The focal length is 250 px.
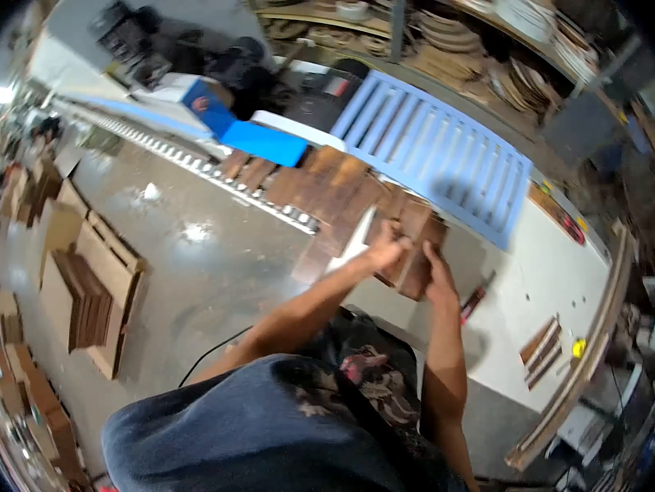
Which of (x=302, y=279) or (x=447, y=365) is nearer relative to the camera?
(x=447, y=365)

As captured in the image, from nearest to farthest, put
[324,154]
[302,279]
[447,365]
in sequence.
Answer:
[447,365]
[324,154]
[302,279]

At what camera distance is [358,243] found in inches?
25.58

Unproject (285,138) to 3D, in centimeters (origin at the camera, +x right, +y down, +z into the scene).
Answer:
(-10.2, -26.6, 57.7)

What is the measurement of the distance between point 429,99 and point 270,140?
506mm

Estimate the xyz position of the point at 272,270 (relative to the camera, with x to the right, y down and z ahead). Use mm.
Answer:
(-334, 149, 1500)

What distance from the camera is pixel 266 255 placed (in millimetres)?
1521

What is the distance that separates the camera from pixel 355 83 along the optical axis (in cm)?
73.5

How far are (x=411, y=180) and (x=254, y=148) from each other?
0.426 m

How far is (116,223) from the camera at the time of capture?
1940mm

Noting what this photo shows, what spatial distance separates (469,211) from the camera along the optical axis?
61.9 cm

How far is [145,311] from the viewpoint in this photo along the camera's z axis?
149.5 centimetres

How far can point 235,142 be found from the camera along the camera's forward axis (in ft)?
2.022

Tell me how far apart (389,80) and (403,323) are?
28.44 inches

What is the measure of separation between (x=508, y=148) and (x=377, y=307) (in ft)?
2.116

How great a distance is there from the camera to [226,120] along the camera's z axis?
0.605 meters

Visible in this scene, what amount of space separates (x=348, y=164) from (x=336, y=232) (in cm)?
17.2

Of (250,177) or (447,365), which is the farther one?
(250,177)

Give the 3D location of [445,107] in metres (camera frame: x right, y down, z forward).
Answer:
(0.376, -0.442, 0.651)

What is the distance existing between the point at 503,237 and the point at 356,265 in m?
0.484

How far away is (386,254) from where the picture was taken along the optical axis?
46.7 cm

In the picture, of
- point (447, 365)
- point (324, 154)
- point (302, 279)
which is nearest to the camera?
point (447, 365)
